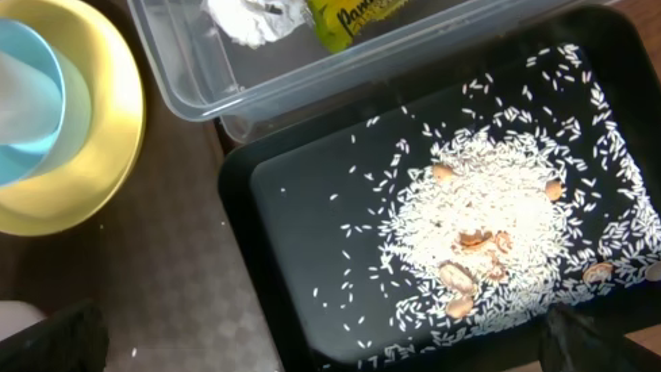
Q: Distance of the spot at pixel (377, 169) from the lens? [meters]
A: about 0.311 m
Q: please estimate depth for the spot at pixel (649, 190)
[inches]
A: about 11.4 in
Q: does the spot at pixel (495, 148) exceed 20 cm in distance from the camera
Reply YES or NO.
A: YES
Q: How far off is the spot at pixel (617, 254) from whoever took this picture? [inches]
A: about 11.5 in
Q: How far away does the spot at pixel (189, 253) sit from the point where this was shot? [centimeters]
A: about 32.7 cm
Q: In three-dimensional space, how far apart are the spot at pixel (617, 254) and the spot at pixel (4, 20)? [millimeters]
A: about 443 mm
